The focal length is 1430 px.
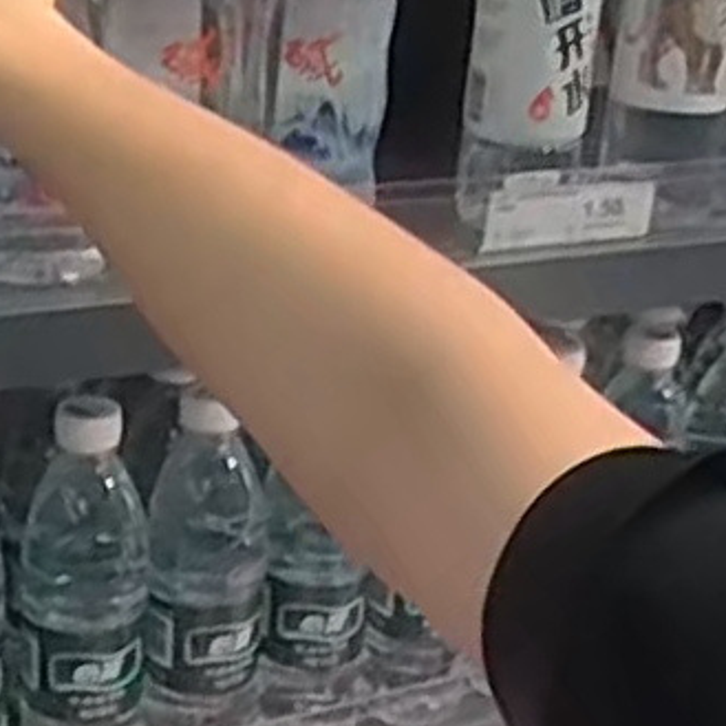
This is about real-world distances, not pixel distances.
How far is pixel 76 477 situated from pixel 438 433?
16.34 inches

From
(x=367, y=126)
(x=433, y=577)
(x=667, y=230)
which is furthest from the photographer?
(x=667, y=230)

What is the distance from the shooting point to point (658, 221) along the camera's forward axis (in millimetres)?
771

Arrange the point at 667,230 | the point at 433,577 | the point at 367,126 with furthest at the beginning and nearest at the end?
the point at 667,230
the point at 367,126
the point at 433,577

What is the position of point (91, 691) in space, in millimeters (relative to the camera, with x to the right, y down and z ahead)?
(-138, 167, 717)

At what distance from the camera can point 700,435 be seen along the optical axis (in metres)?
0.915

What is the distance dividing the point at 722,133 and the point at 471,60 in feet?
0.489

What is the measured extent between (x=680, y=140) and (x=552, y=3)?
0.400 ft

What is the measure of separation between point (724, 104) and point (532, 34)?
0.425 ft

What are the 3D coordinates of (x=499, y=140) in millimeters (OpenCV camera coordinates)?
(69, -113, 730)

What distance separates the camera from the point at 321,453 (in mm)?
346

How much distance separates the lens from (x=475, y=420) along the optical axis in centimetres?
32.3

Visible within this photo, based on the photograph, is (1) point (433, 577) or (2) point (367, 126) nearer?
(1) point (433, 577)

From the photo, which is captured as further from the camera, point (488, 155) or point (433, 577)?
point (488, 155)

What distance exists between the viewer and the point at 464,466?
31.5 cm

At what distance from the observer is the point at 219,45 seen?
654mm

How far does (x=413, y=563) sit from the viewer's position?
32.5cm

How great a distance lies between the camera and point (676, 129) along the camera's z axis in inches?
30.20

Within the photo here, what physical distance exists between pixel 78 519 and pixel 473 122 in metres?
0.285

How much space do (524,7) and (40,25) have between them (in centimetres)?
31.9

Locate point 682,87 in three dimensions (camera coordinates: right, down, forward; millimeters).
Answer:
(166, -143, 753)

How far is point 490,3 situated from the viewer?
2.348 ft
